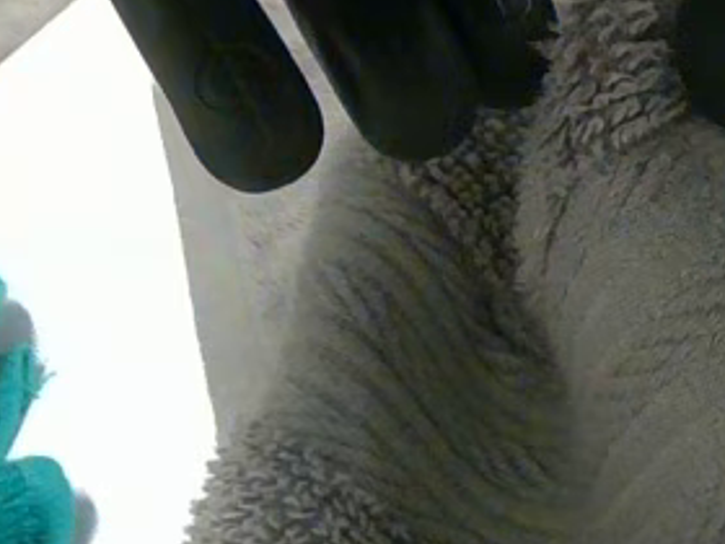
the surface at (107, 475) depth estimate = 24 centimetres.
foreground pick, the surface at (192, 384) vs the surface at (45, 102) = The surface at (192, 384).
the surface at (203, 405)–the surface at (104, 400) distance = 4 centimetres.
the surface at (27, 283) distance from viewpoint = 34 centimetres.
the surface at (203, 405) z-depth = 23 centimetres.
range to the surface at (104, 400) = 26 centimetres.
